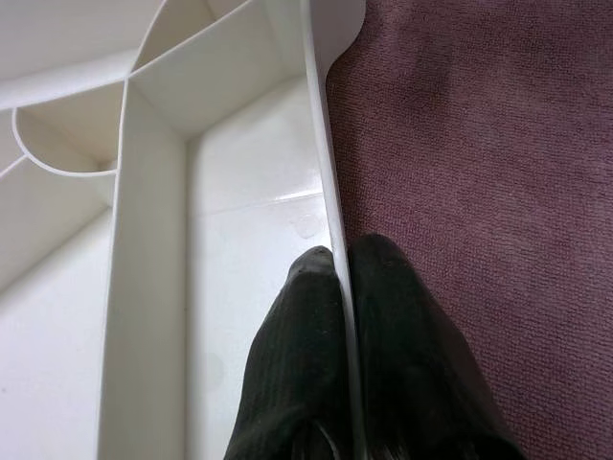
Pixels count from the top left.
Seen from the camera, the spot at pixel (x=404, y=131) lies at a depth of 131 mm.
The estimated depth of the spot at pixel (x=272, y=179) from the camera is 149 mm.
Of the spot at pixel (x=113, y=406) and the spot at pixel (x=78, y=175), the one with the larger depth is the spot at pixel (x=78, y=175).
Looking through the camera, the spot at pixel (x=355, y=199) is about 127 mm away.
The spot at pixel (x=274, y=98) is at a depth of 162 mm.
